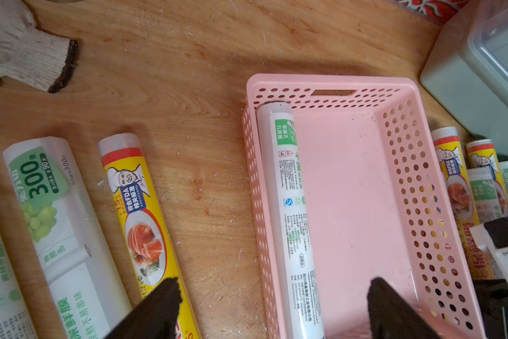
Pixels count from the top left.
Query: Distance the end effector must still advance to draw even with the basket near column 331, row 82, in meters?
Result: 0.239 meters
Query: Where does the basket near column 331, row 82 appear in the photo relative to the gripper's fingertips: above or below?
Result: above
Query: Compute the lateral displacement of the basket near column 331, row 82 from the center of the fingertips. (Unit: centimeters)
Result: 7.7 centimeters right
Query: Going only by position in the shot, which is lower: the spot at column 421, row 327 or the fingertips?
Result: the spot at column 421, row 327
